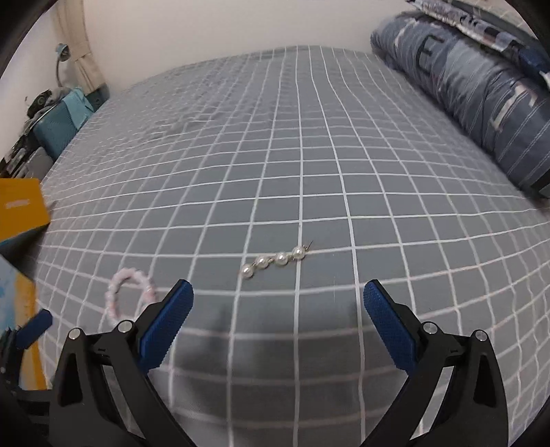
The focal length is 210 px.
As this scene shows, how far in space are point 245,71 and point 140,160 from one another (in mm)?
522

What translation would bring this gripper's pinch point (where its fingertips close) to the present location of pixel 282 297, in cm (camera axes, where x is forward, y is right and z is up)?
(3.5, 0.0, -2.3)

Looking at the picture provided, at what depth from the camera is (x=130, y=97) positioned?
64.7 centimetres

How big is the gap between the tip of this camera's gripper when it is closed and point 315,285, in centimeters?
5.0

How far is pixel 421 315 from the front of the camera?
5.43 inches

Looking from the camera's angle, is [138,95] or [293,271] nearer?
[293,271]

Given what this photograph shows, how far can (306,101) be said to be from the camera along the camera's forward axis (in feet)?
1.423

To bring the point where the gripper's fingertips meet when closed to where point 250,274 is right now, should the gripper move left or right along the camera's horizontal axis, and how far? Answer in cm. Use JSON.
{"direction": "left", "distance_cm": 2.7}

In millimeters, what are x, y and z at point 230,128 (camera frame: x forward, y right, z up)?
(374, -98, 186)

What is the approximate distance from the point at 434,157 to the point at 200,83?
0.750 metres

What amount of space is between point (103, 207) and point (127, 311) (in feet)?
0.707

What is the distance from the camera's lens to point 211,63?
0.686 m

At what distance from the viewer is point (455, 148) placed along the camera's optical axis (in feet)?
0.990

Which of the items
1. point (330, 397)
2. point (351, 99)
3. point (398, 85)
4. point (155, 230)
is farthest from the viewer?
point (398, 85)

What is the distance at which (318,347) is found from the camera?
0.136 m

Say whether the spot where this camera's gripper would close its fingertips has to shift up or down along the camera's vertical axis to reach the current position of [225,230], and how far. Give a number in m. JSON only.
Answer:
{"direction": "up", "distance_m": 0.030}

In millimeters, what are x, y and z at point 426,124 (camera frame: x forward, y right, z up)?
(358, 329, 225)

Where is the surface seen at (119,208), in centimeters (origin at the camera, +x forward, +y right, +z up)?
(25.7, -24.7, 2.5)

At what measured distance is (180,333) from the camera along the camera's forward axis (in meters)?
0.146

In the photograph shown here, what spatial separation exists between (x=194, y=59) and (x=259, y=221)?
0.991 meters

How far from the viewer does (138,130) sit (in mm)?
453

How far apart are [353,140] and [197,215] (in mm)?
263

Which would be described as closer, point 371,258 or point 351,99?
point 371,258

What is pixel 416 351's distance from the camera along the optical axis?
0.182 ft

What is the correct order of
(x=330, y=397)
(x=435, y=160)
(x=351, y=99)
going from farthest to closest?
(x=351, y=99), (x=435, y=160), (x=330, y=397)

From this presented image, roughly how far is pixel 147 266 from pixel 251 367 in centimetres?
14.7
